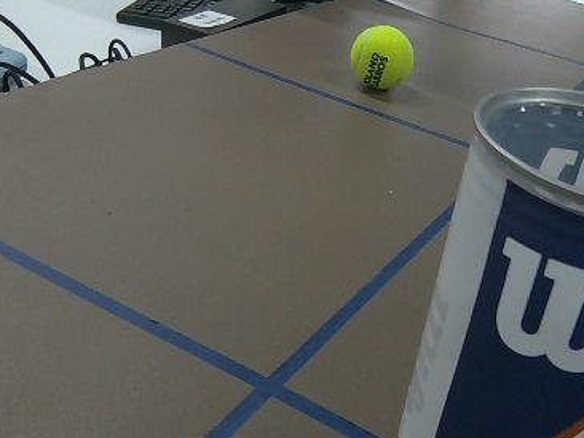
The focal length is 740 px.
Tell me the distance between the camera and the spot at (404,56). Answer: 0.788 m.
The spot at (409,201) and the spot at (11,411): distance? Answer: 0.343 m.
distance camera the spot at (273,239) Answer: 0.528 m.
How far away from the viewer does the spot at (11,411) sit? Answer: 0.370 m.
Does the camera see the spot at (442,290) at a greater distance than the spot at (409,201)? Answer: No.
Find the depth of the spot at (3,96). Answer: 0.679 m.
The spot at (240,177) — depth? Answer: 0.602 m.
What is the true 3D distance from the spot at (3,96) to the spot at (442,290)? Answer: 0.565 m.
